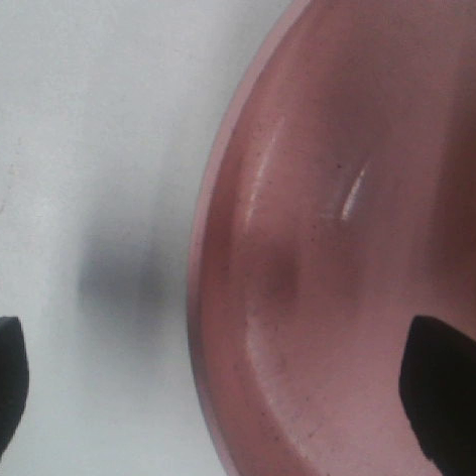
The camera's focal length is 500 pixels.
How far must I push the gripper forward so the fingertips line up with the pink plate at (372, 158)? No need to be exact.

~4 centimetres

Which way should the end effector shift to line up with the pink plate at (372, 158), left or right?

right

